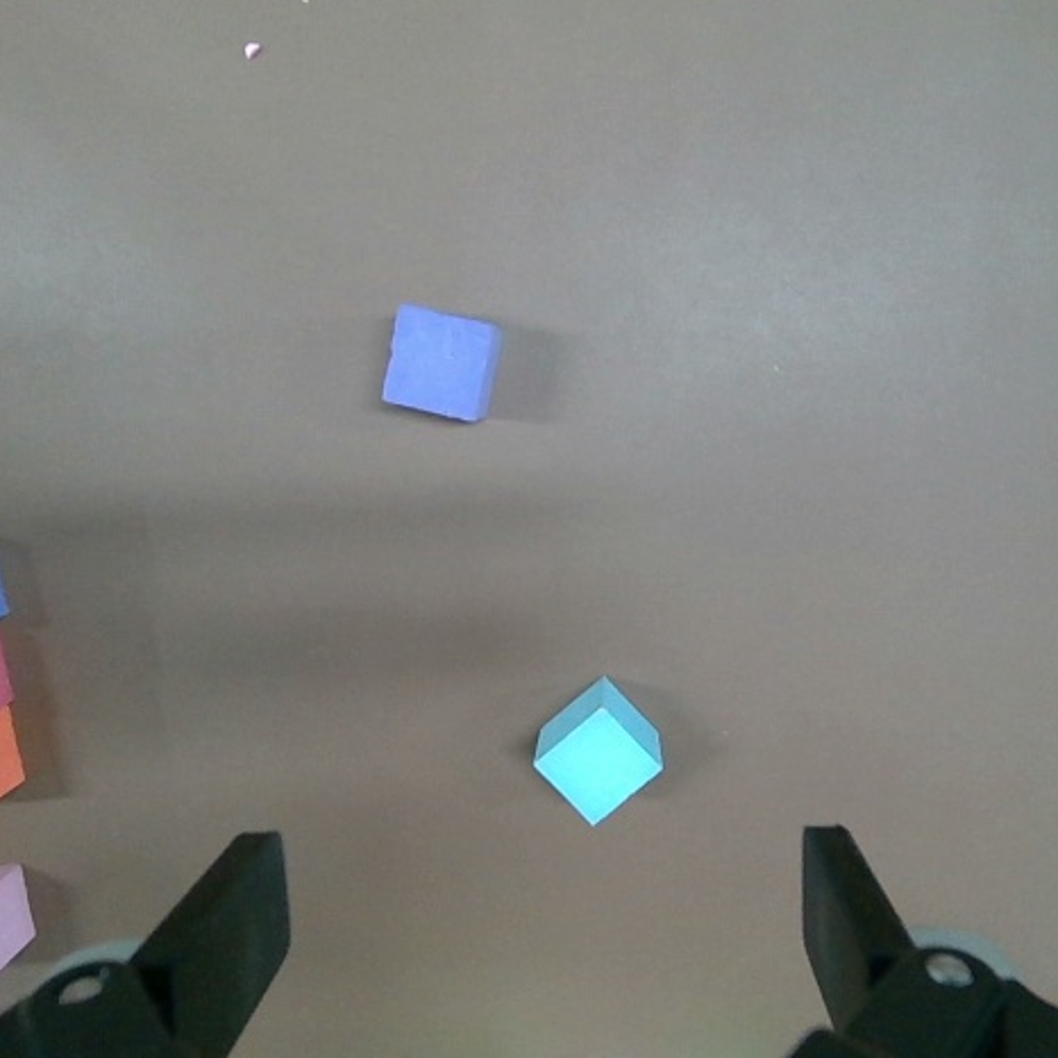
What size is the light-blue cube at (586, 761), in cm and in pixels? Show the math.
True span ≈ 7.4 cm
Edge pixels: (556, 788), (641, 715)
Span in pixels = √((641 − 556)² + (788 − 715)²) = 112 px
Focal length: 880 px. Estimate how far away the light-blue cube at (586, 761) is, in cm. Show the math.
Depth = focal length × true span ÷ span in pixels = 880 × 7.4 ÷ 112 = 58.1 cm
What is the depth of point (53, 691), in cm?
62.6
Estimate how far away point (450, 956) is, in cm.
65.6
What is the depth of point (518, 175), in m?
0.566
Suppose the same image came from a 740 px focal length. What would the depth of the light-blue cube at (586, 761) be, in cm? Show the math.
Depth = focal length × true span ÷ span in pixels = 740 × 7.4 ÷ 112 = 48.9 cm
